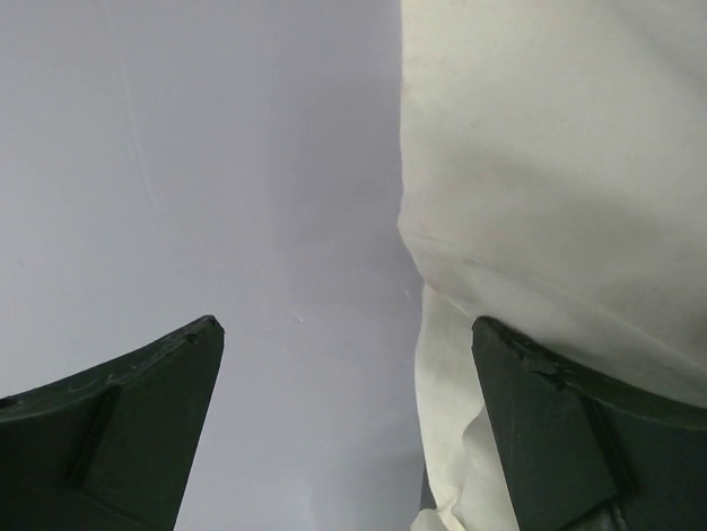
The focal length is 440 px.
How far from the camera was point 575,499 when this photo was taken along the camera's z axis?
8.2 cm

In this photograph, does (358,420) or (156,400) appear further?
(358,420)

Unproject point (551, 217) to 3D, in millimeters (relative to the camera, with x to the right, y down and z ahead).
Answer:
(54, -13, 120)

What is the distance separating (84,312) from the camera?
0.612 feet

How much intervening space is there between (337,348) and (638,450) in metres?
0.18

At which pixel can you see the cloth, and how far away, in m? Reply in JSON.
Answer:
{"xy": [555, 166], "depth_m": 0.117}

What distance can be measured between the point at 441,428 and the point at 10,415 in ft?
0.53

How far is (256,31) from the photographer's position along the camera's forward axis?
147mm

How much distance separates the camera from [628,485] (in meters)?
0.07

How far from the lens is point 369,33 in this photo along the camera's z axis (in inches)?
6.16

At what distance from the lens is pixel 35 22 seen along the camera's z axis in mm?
130

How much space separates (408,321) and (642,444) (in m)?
0.18

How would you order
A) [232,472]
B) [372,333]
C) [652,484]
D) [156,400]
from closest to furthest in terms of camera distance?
[652,484] → [156,400] → [372,333] → [232,472]

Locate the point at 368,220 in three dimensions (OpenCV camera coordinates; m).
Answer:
(0.007, -0.020, 0.200)

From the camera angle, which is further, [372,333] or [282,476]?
[282,476]

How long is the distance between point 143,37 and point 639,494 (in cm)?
17.0

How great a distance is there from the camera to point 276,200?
0.597 ft

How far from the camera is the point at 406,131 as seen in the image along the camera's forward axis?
15.9 cm
